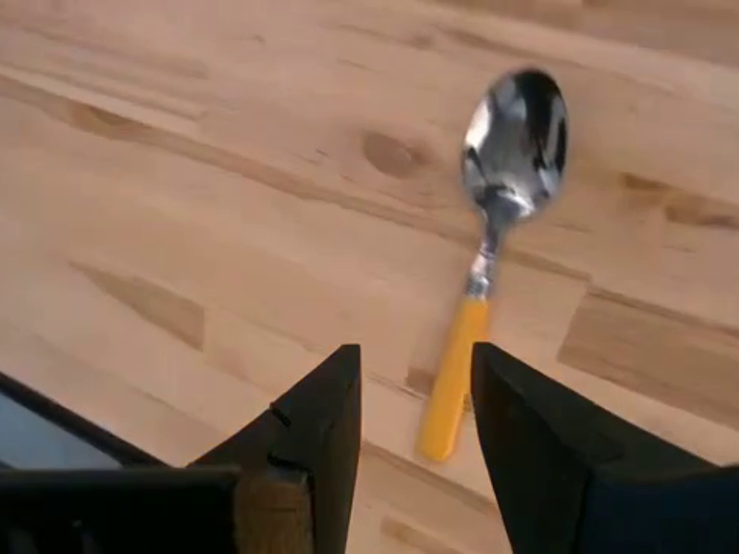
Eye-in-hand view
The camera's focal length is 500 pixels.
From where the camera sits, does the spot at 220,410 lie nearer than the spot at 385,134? No
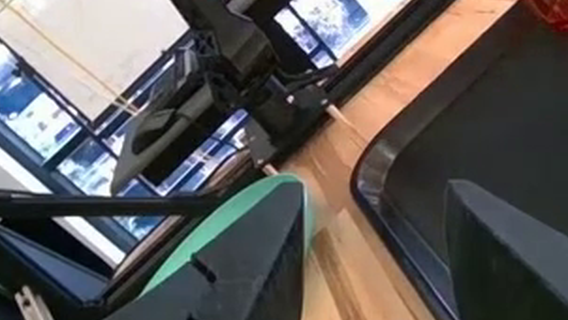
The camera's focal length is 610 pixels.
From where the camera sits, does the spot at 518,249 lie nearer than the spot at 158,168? Yes
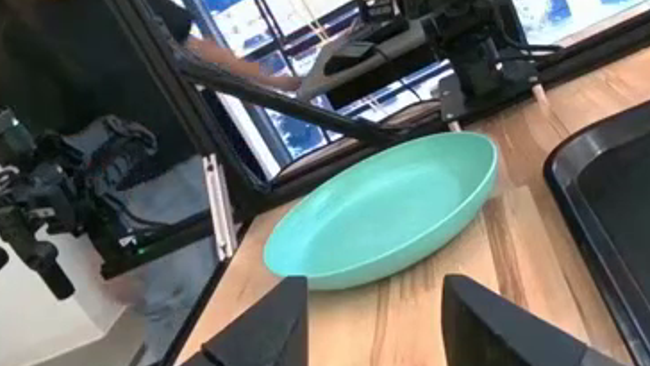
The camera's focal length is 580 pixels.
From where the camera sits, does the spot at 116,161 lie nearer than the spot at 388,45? Yes
